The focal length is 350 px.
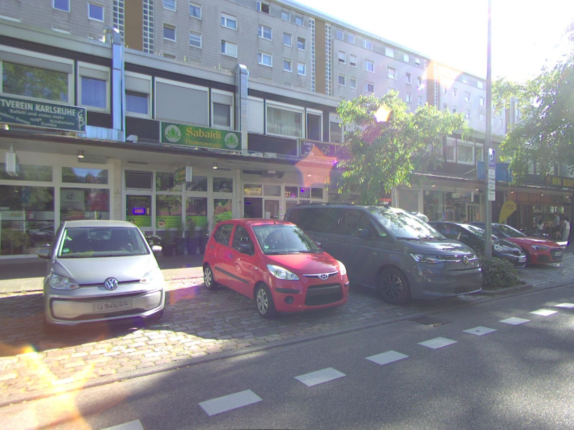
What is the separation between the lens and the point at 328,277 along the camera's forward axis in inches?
226

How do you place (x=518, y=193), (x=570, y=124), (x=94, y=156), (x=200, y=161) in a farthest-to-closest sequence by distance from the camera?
(x=518, y=193) > (x=570, y=124) > (x=200, y=161) > (x=94, y=156)

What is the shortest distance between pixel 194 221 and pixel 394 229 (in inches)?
336

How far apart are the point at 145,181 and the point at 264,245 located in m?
9.55

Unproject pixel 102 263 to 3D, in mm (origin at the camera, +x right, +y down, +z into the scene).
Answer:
(-2589, 650, 4806)

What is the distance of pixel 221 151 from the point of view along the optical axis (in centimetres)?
1436

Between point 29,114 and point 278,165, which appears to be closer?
point 29,114

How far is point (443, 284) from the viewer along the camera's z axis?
6.30 m

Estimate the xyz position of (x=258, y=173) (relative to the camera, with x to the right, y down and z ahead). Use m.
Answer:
(-1.26, -1.73, 15.38)

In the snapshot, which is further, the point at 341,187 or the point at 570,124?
the point at 570,124

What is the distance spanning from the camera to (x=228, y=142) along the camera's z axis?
12377mm

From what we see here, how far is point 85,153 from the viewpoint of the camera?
11286 millimetres

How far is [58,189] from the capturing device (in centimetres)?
1135

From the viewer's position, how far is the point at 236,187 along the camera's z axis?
1478cm

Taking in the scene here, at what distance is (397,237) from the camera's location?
6.96m

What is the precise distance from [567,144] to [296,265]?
17.9 meters

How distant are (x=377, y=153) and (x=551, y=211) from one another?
3031 cm

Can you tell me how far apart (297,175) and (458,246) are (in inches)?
408

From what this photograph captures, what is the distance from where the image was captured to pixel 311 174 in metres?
17.1

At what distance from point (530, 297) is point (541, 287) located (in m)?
1.69

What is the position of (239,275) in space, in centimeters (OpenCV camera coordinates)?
(-86, 104, 624)

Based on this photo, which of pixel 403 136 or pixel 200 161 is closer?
pixel 403 136

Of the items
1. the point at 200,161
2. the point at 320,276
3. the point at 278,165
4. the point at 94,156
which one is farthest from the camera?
the point at 278,165
